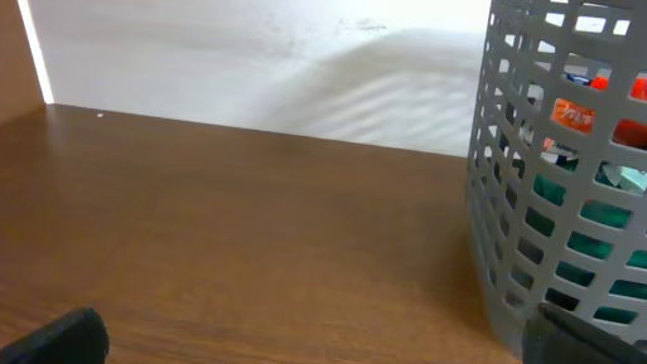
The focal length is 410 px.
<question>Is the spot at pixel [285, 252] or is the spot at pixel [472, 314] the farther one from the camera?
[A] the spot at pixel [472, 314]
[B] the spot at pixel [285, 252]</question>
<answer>[B]</answer>
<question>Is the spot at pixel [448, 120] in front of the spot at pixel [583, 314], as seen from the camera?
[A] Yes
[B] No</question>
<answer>[B]</answer>
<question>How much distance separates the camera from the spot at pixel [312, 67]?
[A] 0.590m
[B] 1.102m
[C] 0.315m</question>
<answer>[A]</answer>
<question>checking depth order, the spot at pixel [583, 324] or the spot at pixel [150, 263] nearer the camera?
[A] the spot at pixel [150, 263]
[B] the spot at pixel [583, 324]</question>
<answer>[B]</answer>
